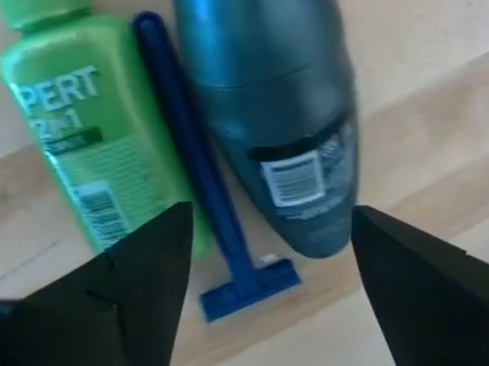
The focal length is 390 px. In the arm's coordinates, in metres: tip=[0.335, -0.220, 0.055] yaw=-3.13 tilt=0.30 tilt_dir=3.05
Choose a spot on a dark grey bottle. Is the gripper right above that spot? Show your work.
Dark grey bottle: at (260, 18)
Spot straight below the gripper: (259, 199)
Gap right in the picture ≈ -0.005 m
Gap up in the picture ≈ 0.053 m
Picture right, in the arm's axes = (cos(yaw), sin(yaw)) = (cos(-3.13), sin(-3.13)) = (-1.000, -0.012)
Picture up, in the arm's axes = (-sin(yaw), cos(yaw)) = (0.012, -1.000)
Move = gap right × picture right + gap up × picture up = -0.005 × (-1.000, -0.012) + 0.053 × (0.012, -1.000) = (0.006, -0.053) m
Target = tip + move = (0.335, -0.220) + (0.006, -0.053) = (0.341, -0.273) m
Length of the move = √(0.006² + (-0.053)²) = 0.053 m
Lined up (within 0.02 m)? 0.053 ≥ 0.02, so no
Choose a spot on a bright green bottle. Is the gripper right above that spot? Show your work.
Bright green bottle: at (70, 69)
Spot straight below the gripper: (259, 199)
Gap right in the picture ≈ -0.049 m
Gap up in the picture ≈ 0.041 m
Picture right, in the arm's axes = (cos(yaw), sin(yaw)) = (cos(-3.13), sin(-3.13)) = (-1.000, -0.012)
Picture up, in the arm's axes = (-sin(yaw), cos(yaw)) = (0.012, -1.000)
Move = gap right × picture right + gap up × picture up = -0.049 × (-1.000, -0.012) + 0.041 × (0.012, -1.000) = (0.049, -0.040) m
Target = tip + move = (0.335, -0.220) + (0.049, -0.040) = (0.384, -0.260) m
Length of the move = √(0.049² + (-0.040)²) = 0.063 m
Lined up (within 0.02 m)? 0.063 ≥ 0.02, so no
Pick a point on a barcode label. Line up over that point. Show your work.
Barcode label: at (295, 173)
Spot straight below the gripper: (259, 199)
Gap right in the picture ≈ 0.009 m
Gap up in the picture ≈ 0.010 m
Picture right, in the arm's axes = (cos(yaw), sin(yaw)) = (cos(-3.13), sin(-3.13)) = (-1.000, -0.012)
Picture up, in the arm's axes = (-sin(yaw), cos(yaw)) = (0.012, -1.000)
Move = gap right × picture right + gap up × picture up = 0.009 × (-1.000, -0.012) + 0.010 × (0.012, -1.000) = (-0.009, -0.010) m
Target = tip + move = (0.335, -0.220) + (-0.009, -0.010) = (0.326, -0.230) m
Length of the move = √((-0.009)² + (-0.010)²) = 0.013 m
Lined up before moving (within 0.02 m)? 0.013 < 0.02, so yes
